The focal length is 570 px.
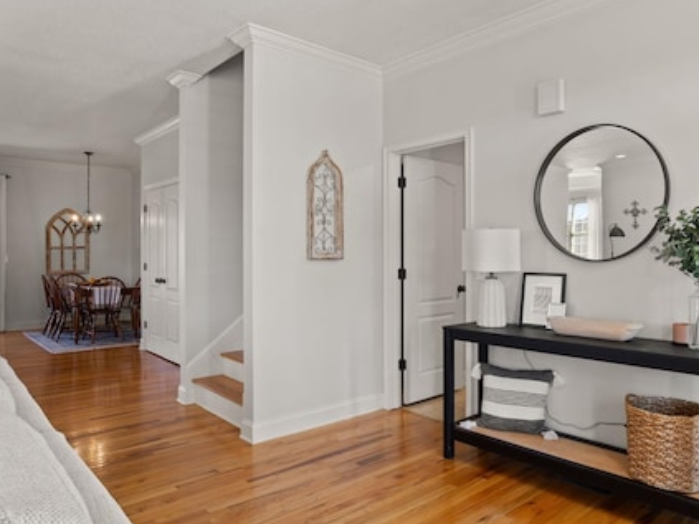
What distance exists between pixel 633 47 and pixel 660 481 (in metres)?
2.06

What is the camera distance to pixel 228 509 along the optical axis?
2701 mm

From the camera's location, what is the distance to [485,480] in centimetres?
293

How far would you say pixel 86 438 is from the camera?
3.78m

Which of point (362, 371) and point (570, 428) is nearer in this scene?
point (570, 428)

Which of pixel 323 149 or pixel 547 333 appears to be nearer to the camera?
pixel 547 333

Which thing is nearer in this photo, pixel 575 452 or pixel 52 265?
pixel 575 452

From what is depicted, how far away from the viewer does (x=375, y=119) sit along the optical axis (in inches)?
168

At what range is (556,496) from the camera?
8.89 ft

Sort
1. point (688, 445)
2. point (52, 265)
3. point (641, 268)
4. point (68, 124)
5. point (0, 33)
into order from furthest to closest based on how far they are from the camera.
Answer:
1. point (52, 265)
2. point (68, 124)
3. point (0, 33)
4. point (641, 268)
5. point (688, 445)

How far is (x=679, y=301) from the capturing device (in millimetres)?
2585

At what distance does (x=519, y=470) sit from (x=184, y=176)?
3.31 meters

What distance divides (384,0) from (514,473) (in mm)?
2683

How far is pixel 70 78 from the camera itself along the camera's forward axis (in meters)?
4.74

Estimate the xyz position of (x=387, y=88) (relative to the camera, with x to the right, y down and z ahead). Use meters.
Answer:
(0.29, -1.30, 4.24)

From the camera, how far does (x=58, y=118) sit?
6134mm

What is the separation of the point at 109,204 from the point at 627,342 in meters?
8.71

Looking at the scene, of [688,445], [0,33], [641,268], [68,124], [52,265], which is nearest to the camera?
[688,445]

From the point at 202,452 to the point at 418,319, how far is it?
5.91ft

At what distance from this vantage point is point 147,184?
22.4ft

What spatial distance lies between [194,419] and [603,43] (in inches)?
141

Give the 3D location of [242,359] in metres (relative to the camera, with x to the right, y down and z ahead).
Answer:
(-0.83, 0.76, 4.55)

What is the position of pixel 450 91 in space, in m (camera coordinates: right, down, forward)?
(0.68, -1.13, 3.74)
